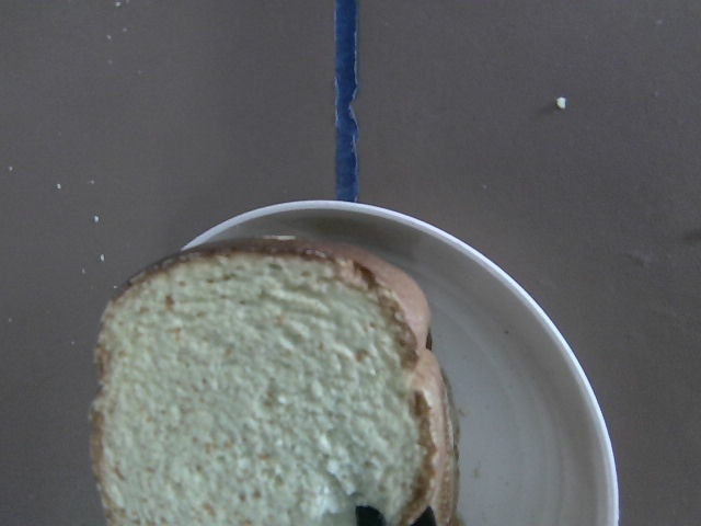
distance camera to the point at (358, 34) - 204 millimeters
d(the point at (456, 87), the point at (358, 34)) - 46 millimeters
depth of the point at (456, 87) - 194 millimeters
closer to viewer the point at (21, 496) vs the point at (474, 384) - The point at (474, 384)
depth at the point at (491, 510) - 195 millimeters
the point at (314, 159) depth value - 213 millimeters
